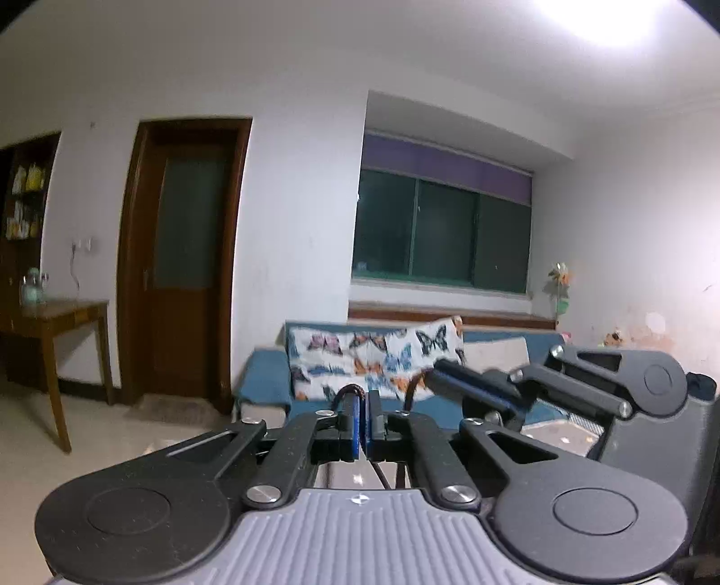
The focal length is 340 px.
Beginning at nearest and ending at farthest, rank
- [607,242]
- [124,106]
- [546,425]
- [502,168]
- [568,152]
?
[546,425]
[124,106]
[607,242]
[568,152]
[502,168]

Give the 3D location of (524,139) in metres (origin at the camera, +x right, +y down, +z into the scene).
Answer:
(1.454, -1.592, 2.425)

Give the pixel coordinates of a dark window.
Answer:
(441, 234)

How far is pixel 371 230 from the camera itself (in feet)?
9.466

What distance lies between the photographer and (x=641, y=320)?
6.081 feet

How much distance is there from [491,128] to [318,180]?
1585 mm

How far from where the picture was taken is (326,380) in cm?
184.6

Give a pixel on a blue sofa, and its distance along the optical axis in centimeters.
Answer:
(266, 378), 150.3 centimeters

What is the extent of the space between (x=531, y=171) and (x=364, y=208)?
1963 mm

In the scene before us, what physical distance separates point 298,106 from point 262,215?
2.693 ft

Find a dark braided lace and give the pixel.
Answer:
(357, 389)

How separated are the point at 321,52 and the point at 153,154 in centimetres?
143.6

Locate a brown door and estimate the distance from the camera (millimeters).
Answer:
(180, 270), 2171 millimeters

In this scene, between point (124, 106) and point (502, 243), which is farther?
point (502, 243)

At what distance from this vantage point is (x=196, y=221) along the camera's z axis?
84.59 inches

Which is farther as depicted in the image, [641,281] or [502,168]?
[502,168]

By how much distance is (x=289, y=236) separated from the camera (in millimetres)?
2088

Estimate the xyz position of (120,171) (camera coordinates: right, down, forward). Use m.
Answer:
(-1.675, -1.018, 1.714)

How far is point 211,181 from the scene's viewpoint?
212.0 cm

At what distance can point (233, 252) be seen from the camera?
2008 mm

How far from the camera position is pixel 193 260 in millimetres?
2183

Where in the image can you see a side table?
[59, 311]

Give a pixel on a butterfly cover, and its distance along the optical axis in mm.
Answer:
(360,356), 2010 mm
